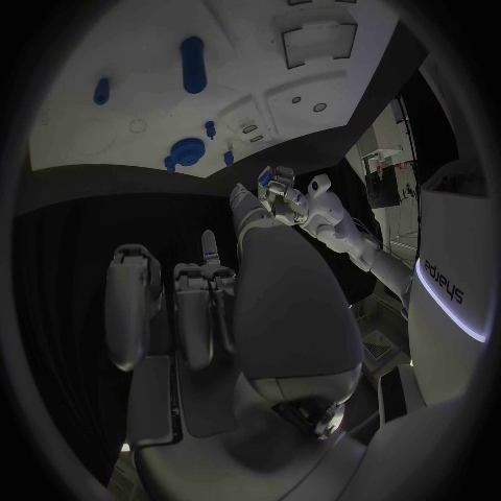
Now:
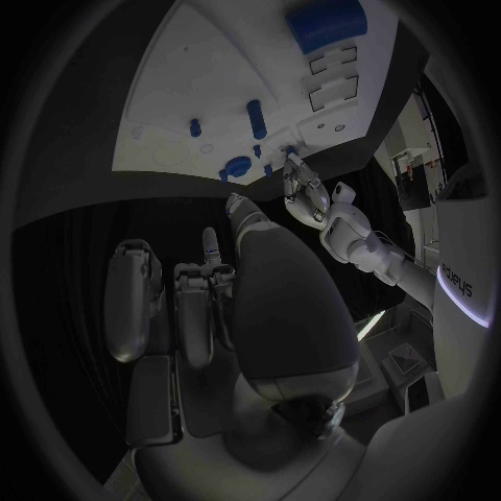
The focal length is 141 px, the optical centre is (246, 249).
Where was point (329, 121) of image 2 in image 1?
[307, 95]
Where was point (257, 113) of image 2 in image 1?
[195, 57]
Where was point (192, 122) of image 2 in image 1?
[100, 83]
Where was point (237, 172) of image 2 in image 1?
[185, 160]
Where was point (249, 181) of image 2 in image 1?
[208, 172]
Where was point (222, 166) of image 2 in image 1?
[167, 152]
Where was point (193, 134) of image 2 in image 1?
[97, 99]
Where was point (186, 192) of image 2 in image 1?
[129, 187]
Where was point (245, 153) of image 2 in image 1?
[195, 134]
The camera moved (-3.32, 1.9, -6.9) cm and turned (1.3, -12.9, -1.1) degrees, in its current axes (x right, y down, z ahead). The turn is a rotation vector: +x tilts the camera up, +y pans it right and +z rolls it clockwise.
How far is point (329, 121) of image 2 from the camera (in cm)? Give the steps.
Match in image 1: (307, 95)
Lens distortion: too large to triangulate
Estimated depth ≈ 19.0 cm
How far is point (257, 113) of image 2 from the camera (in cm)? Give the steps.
Match in image 1: (195, 57)
Lens distortion: too large to triangulate
Estimated depth ≈ 13.5 cm
